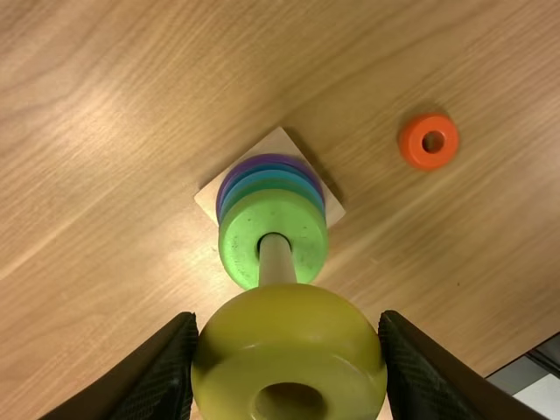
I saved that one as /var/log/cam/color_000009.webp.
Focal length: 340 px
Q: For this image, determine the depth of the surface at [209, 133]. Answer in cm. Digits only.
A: 26.4
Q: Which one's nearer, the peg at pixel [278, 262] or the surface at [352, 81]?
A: peg at pixel [278, 262]
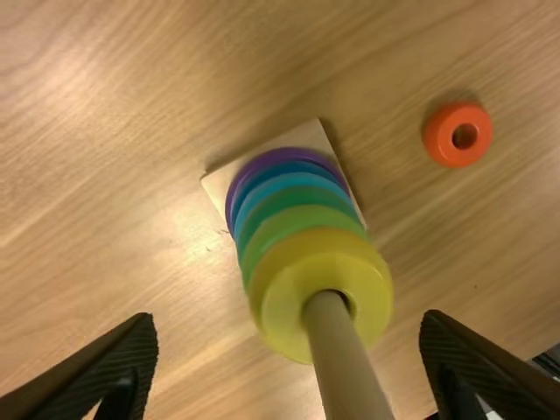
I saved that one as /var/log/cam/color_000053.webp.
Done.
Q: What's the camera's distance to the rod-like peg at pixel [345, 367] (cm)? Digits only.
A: 8.3
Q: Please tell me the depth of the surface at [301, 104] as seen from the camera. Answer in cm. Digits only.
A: 22.5
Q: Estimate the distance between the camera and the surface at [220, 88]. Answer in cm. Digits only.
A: 21.8
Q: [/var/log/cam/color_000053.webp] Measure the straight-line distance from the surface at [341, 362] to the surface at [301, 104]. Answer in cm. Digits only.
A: 17.7
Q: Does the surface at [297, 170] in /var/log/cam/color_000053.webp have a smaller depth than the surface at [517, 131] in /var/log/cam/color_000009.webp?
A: Yes.
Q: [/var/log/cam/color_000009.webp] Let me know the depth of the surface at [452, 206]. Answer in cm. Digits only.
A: 28.6
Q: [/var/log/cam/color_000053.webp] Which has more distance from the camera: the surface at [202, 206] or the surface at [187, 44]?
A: surface at [202, 206]
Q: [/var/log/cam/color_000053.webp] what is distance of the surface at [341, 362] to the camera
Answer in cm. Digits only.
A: 8.4
